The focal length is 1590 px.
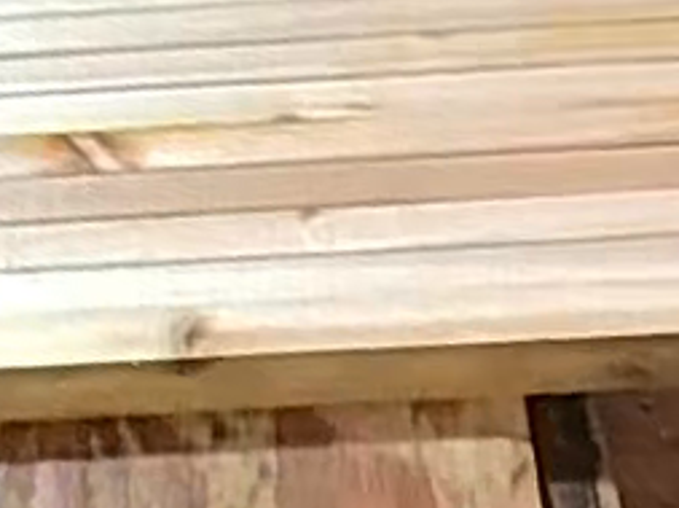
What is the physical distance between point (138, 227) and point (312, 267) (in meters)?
0.062

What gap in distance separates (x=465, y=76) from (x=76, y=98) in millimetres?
142

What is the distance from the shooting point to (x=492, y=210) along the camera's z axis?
21.54 inches

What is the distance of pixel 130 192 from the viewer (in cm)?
55.1

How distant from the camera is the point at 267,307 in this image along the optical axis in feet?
1.722

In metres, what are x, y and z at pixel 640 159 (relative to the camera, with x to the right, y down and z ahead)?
(0.104, -0.033, 0.561)

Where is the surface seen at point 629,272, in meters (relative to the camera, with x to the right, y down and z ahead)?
(0.096, 0.006, 0.536)

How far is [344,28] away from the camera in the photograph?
1.931 feet

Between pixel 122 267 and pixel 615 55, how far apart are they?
196 millimetres

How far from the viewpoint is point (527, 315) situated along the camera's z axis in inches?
20.74

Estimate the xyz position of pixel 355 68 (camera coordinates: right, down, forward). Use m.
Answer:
(0.006, -0.068, 0.579)

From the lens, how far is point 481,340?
52.3cm

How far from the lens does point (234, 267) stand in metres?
0.534

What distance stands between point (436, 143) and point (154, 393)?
0.132m

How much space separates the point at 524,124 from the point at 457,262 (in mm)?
62

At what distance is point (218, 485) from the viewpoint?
53.4 centimetres

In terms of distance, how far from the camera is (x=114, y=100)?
574mm

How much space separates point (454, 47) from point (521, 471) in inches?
6.12
